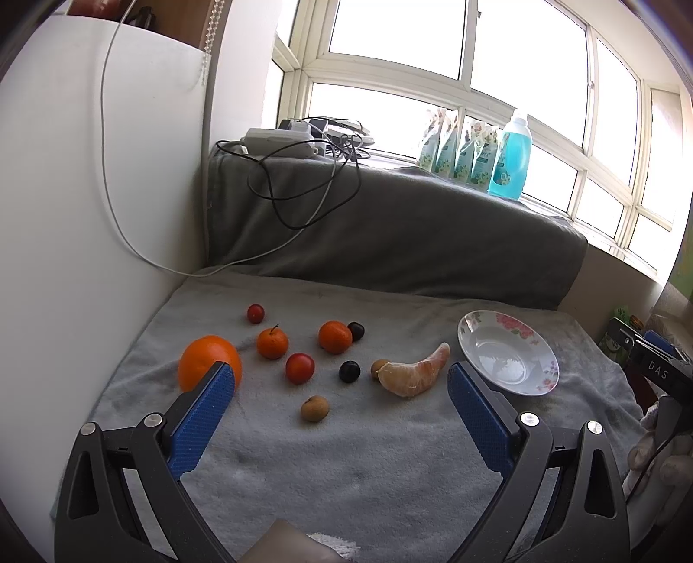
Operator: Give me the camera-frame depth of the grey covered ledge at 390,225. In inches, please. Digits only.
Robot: 17.1
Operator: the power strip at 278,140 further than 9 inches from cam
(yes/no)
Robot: yes
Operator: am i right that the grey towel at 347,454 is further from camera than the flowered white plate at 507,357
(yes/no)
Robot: no
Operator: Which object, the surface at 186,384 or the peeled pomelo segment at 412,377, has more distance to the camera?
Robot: peeled pomelo segment at 412,377
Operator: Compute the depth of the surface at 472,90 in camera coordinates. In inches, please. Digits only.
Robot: 33.6
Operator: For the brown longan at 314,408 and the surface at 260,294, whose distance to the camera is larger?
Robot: surface at 260,294
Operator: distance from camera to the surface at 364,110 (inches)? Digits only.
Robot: 39.0
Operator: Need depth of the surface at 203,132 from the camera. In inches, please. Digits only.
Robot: 13.9
